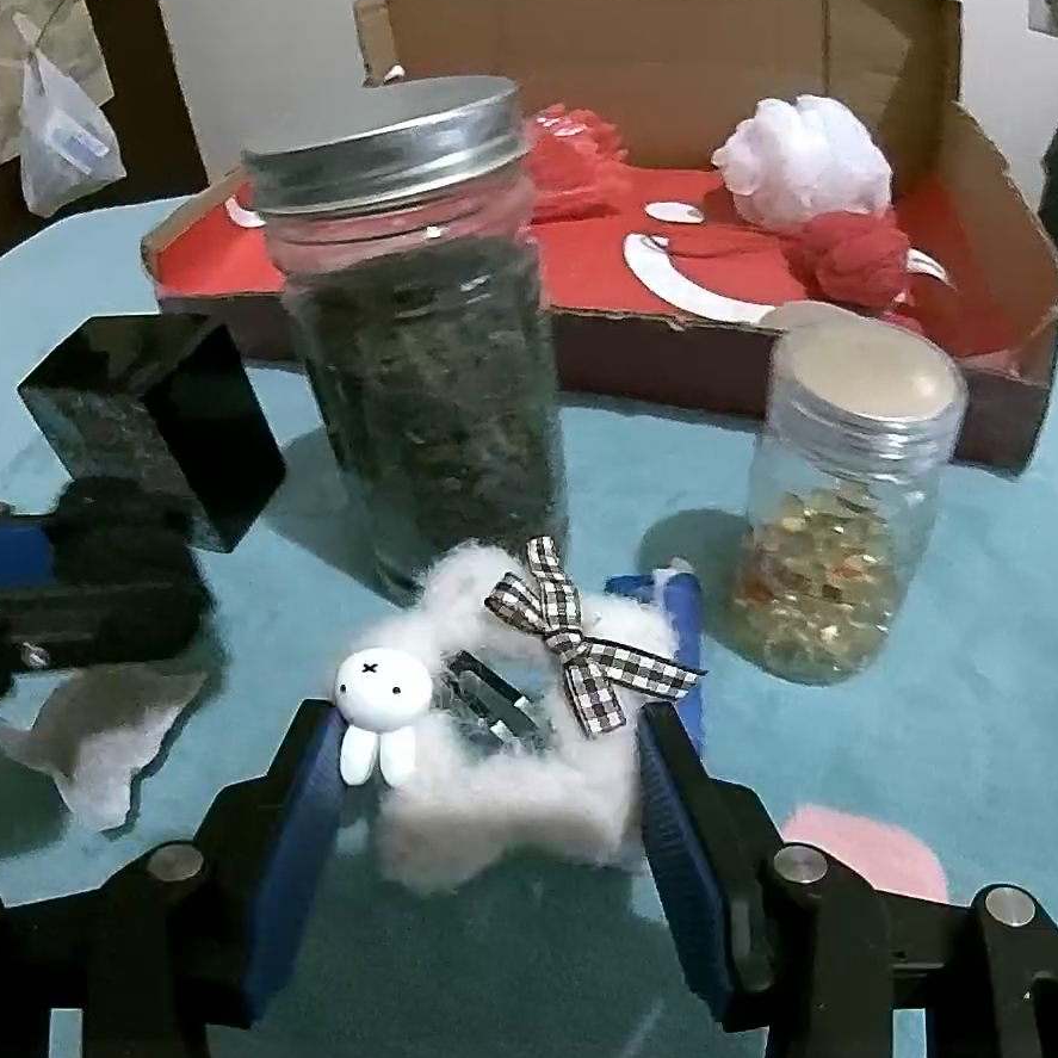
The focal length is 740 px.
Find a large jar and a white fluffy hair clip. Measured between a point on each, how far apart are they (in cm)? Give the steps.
Large jar: at (391, 199), depth ≈ 11.4 cm
White fluffy hair clip: at (458, 808), depth ≈ 10.3 cm
Offset across the image ≈ 9.7 cm
Depth offset = 11.4 − 10.3 = 1.1 cm
Total distance = √(offset across the image² + depth offset²) = √(9.7² + 1.1²) = 9.8 cm
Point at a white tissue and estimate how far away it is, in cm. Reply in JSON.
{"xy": [796, 162], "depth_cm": 29.7}
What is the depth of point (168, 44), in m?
1.313
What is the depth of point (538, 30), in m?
0.375
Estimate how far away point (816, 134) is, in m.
0.294
